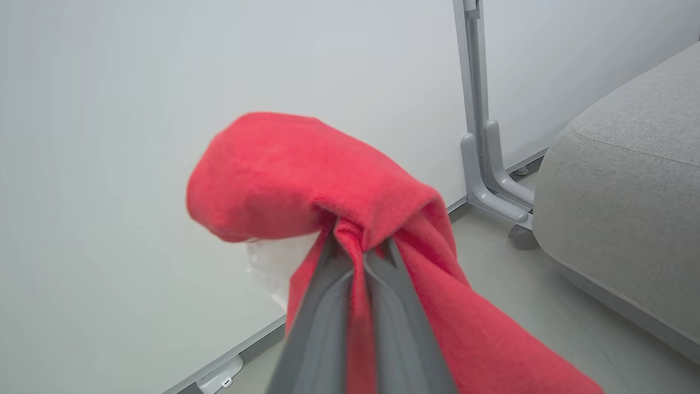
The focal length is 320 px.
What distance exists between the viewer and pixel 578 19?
2.374 ft

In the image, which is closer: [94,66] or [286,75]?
[94,66]

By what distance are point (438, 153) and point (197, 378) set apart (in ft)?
2.214

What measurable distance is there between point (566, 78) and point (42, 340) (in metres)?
1.204

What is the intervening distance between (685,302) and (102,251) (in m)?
0.774

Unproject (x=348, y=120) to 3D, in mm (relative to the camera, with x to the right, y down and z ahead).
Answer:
(0, -137, 565)

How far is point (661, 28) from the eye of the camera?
89.1 cm

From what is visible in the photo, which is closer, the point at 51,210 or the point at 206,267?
the point at 51,210

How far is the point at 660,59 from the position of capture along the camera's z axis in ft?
3.135

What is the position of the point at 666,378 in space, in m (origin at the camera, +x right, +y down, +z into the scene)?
(0.470, 0.271, 0.418)

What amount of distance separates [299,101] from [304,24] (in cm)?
11.4

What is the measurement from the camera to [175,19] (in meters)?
0.408

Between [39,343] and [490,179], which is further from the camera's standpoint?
[490,179]

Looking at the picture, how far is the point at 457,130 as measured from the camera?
69.3 cm

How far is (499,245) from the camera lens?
2.398ft

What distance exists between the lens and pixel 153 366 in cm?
57.3

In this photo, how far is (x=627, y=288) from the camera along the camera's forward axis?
0.409 metres
